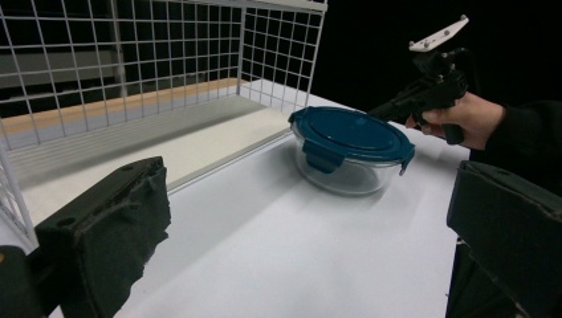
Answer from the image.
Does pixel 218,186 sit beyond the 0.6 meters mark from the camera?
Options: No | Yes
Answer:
No
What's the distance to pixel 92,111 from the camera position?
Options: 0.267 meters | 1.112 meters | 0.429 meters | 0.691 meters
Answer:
0.429 meters
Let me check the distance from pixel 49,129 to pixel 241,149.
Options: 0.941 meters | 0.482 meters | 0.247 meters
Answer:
0.247 meters
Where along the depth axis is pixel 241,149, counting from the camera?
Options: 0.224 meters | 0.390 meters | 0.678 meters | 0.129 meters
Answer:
0.390 meters
